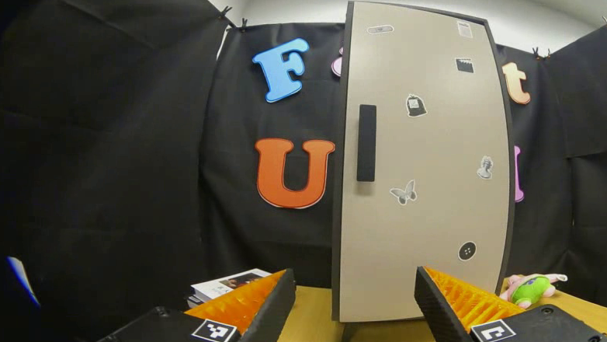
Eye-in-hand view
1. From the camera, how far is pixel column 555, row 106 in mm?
707
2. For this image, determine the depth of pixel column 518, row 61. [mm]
786
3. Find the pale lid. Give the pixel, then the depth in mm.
Can't see any pale lid.
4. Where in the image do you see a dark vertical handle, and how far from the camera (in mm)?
column 366, row 143, 426 mm
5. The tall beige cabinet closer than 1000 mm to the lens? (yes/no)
Yes.
